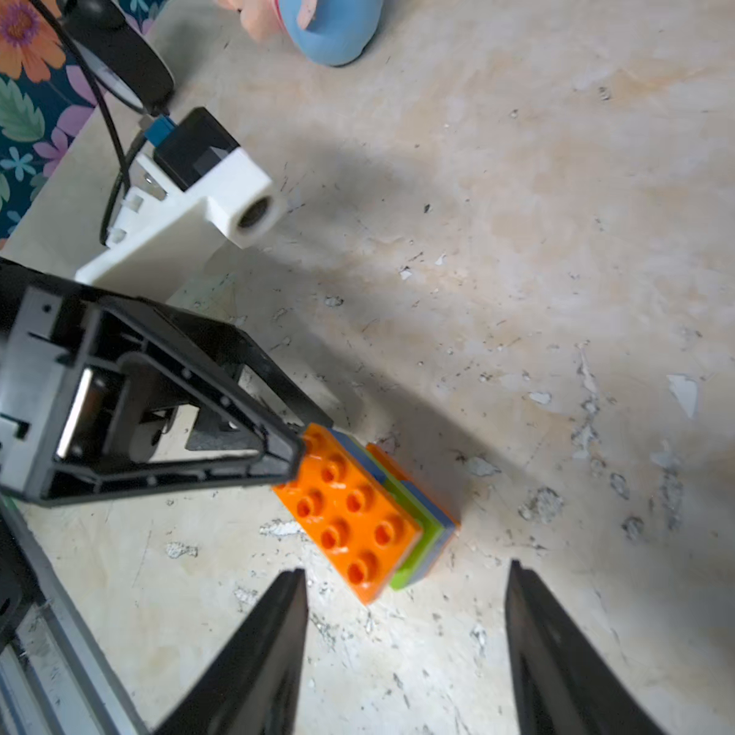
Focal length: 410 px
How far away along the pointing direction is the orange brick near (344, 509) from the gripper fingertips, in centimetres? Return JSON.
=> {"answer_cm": 5.3}
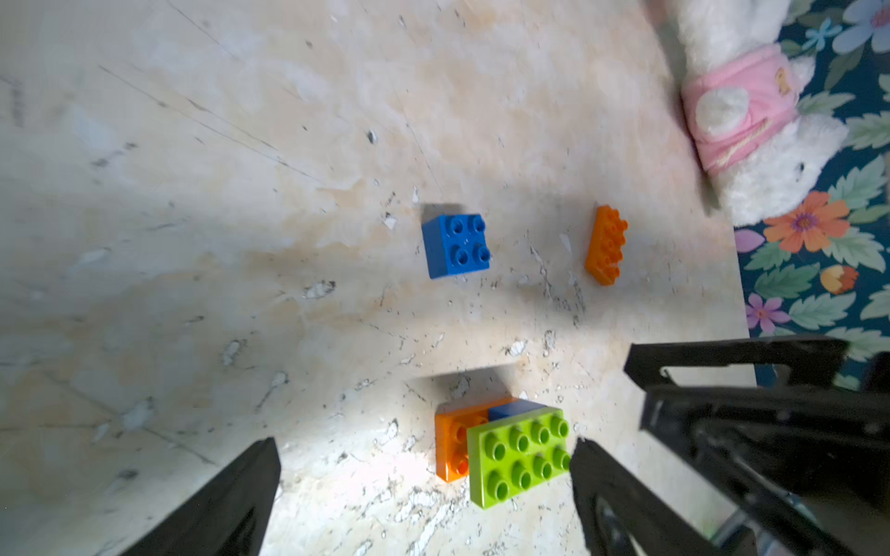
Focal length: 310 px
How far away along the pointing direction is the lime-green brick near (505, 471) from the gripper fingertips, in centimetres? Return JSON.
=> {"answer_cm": 3.3}
